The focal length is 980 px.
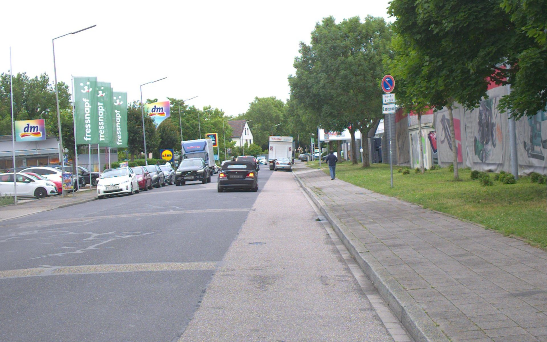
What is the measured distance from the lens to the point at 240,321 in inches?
349

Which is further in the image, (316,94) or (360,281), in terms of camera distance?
(316,94)

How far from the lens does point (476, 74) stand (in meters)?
21.3

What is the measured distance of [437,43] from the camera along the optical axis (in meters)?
22.2

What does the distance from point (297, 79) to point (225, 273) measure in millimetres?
53958

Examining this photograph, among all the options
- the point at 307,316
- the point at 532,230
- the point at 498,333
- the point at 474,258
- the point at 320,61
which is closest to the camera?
the point at 498,333

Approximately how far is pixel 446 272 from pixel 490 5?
395 inches

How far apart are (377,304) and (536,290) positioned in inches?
63.9

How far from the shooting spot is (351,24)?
65824 mm

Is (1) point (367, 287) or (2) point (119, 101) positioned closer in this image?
(1) point (367, 287)

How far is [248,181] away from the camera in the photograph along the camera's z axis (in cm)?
4186

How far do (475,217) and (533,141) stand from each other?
1672 centimetres

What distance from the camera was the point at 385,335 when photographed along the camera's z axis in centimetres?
834

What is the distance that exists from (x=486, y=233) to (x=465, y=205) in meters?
5.93

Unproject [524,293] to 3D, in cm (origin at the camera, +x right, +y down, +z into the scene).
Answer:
(236, 117, 914)

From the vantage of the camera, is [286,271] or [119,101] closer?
[286,271]

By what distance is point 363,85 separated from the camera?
6271 centimetres

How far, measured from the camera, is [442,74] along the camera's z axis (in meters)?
22.0

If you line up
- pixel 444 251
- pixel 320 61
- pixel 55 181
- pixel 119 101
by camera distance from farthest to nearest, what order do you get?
pixel 320 61
pixel 119 101
pixel 55 181
pixel 444 251

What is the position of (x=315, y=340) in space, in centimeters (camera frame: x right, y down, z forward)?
(35, 139, 793)

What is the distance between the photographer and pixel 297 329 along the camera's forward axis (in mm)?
8571

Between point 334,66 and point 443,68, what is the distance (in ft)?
140

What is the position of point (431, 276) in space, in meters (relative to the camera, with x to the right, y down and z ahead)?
(1.76, 1.20, 10.77)
